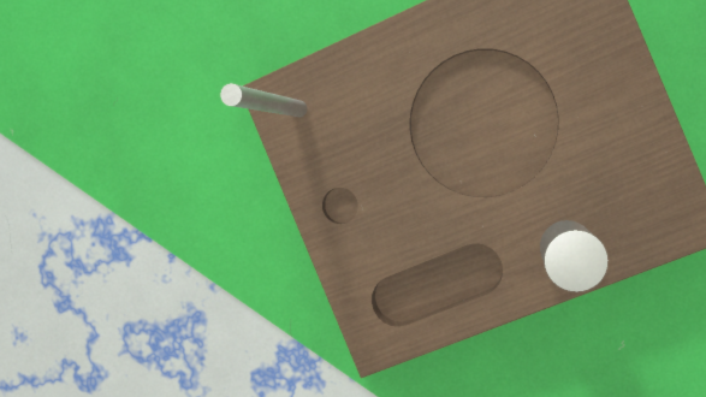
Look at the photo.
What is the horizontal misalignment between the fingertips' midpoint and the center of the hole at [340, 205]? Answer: Approximately 6.1cm.
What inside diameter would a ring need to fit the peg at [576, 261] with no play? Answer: Approximately 2.0cm.
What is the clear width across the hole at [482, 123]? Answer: Approximately 5.5cm.
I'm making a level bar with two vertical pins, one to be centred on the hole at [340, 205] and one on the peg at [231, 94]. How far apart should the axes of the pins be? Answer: Approximately 4.0cm.
